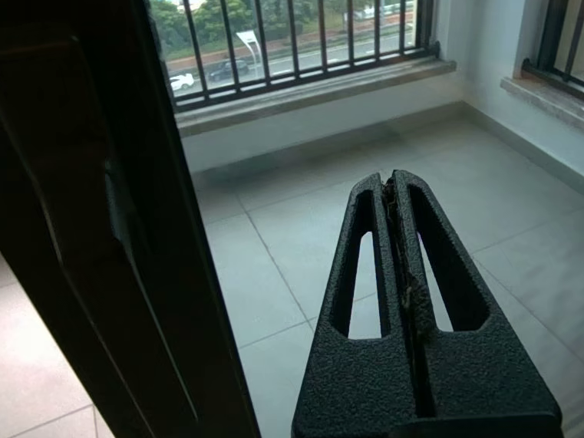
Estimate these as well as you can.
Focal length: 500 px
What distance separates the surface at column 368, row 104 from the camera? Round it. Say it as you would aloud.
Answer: two hundred sixteen centimetres
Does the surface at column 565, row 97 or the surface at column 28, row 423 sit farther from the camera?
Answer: the surface at column 565, row 97
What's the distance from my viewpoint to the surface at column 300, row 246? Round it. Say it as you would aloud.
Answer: one hundred seventy-four centimetres
